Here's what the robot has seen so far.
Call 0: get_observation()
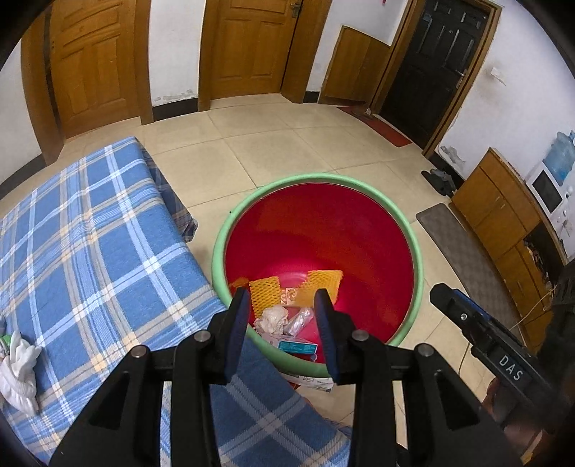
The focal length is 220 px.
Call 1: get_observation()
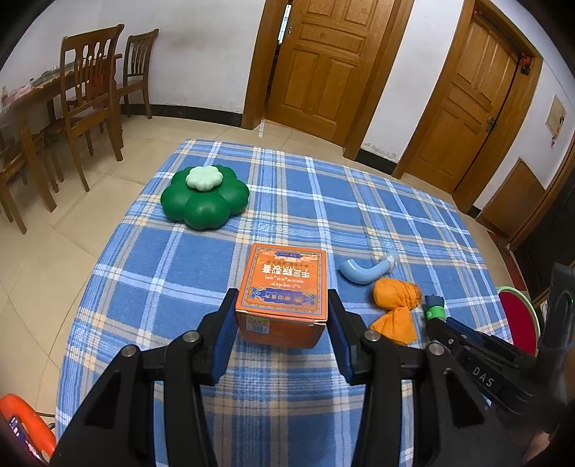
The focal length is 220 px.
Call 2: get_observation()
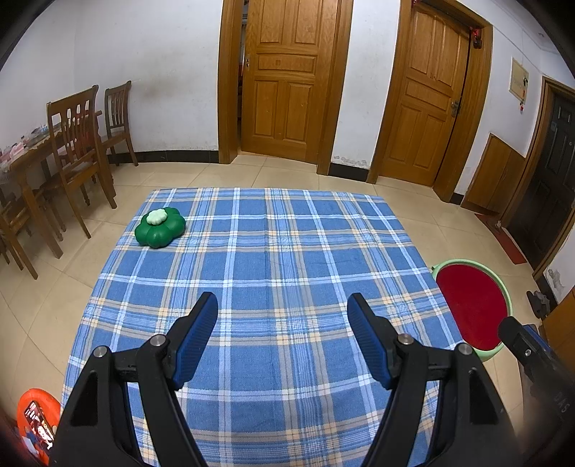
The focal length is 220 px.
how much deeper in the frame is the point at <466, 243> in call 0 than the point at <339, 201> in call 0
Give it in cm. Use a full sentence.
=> Along the viewing axis, the point at <466, 243> in call 0 lies beyond the point at <339, 201> in call 0 by 83.7 centimetres.
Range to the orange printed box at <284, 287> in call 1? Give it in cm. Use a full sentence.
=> Measured from the camera, the orange printed box at <284, 287> in call 1 is 10.9 centimetres away.
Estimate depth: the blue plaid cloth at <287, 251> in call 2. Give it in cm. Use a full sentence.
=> From where the picture was taken, the blue plaid cloth at <287, 251> in call 2 is about 34.5 centimetres away.
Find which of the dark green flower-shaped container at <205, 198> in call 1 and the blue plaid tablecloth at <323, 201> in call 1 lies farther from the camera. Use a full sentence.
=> Given the dark green flower-shaped container at <205, 198> in call 1 and the blue plaid tablecloth at <323, 201> in call 1, the farther one from the lens is the blue plaid tablecloth.
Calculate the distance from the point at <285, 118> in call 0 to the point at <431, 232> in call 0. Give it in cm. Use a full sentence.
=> In the real scene, the point at <285, 118> in call 0 and the point at <431, 232> in call 0 are separated by 132.0 centimetres, point to point.
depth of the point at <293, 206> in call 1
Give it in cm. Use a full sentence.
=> Relative to the camera, the point at <293, 206> in call 1 sits at a depth of 26.3 centimetres.
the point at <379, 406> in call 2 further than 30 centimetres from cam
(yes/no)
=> No.
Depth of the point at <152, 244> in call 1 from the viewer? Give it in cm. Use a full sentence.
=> The camera is separated from the point at <152, 244> in call 1 by 18.6 centimetres.
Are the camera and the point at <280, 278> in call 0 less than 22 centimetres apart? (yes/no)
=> No.
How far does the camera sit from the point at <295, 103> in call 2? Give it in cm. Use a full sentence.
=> The range from the camera to the point at <295, 103> in call 2 is 169.3 centimetres.
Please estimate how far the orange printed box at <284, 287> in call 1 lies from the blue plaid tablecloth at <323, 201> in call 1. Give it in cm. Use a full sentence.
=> The direct distance between the orange printed box at <284, 287> in call 1 and the blue plaid tablecloth at <323, 201> in call 1 works out to 19.3 centimetres.
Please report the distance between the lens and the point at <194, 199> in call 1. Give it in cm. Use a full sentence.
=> The image puts the point at <194, 199> in call 1 at a depth of 19.9 centimetres.
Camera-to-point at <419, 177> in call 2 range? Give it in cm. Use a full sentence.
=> The point at <419, 177> in call 2 lies at roughly 197.2 centimetres from the camera.
